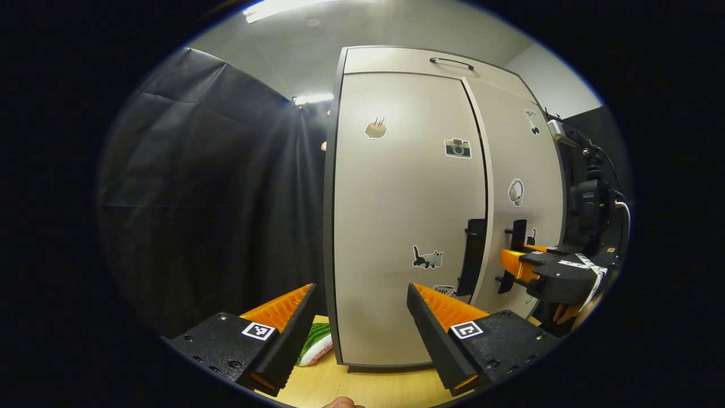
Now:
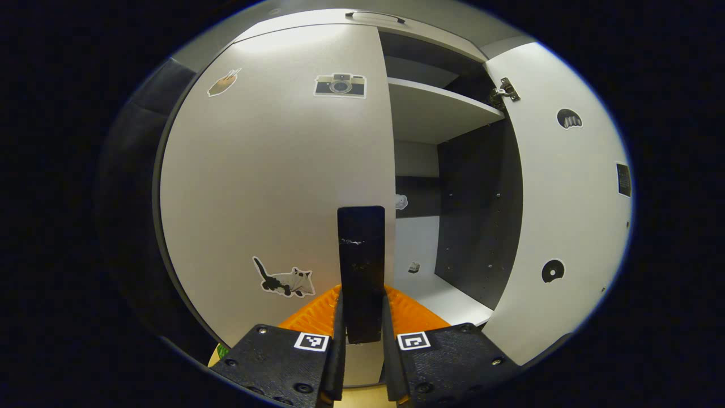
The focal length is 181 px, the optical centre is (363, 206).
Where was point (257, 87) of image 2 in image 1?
[408, 141]
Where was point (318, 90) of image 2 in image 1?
[447, 152]
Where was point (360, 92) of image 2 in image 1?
[468, 154]
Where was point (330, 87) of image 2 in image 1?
[453, 150]
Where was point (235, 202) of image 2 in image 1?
[405, 214]
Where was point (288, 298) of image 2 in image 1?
[425, 270]
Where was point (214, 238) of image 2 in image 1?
[385, 236]
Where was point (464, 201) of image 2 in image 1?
hidden
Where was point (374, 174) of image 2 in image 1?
[476, 202]
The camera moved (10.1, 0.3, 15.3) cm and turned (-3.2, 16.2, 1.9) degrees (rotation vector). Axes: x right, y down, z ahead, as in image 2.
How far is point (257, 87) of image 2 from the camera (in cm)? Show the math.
Match in image 1: (408, 141)
Lens distortion: too large to triangulate
Estimated depth ≈ 12.5 cm
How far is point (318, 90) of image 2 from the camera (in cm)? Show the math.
Match in image 1: (447, 152)
Lens distortion: too large to triangulate
Estimated depth ≈ 13.7 cm
